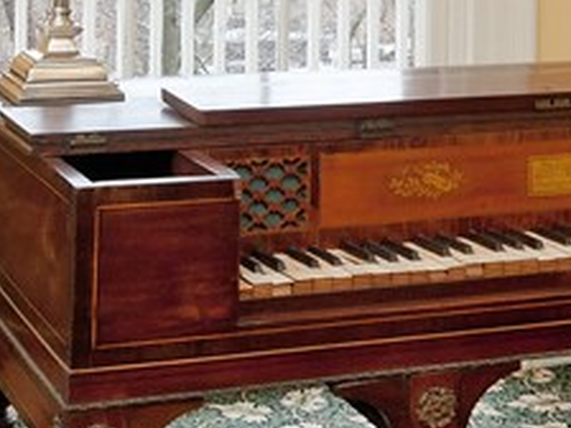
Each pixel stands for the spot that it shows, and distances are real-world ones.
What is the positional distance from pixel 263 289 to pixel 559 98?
2.03ft

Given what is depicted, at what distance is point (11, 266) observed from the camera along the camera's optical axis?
3.03 metres

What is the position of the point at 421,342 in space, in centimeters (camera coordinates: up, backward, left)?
(-18, -285, -20)

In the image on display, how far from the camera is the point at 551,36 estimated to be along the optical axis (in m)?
5.76

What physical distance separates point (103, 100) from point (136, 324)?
23.8 inches

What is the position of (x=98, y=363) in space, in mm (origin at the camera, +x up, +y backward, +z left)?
(-198, -2666, 247)

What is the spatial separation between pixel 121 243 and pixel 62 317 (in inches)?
5.4

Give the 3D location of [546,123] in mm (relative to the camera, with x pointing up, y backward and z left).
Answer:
(141, -3067, -404)

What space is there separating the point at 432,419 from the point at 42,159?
667 millimetres

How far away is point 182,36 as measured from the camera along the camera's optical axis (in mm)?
5577

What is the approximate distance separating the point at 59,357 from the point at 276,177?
447 mm

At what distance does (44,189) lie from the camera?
279cm

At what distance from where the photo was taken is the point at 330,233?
2973 mm

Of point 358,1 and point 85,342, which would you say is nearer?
point 85,342

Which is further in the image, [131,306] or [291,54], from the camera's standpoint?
[291,54]

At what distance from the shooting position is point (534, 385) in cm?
556

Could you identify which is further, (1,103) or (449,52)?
(449,52)

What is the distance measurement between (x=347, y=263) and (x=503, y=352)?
27 cm

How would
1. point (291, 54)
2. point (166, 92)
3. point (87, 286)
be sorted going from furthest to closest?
point (291, 54), point (166, 92), point (87, 286)

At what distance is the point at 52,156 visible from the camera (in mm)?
2815

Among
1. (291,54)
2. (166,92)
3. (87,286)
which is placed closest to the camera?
(87,286)

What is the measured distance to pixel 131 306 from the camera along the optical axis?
2.66m

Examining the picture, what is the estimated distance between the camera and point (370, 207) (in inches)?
118
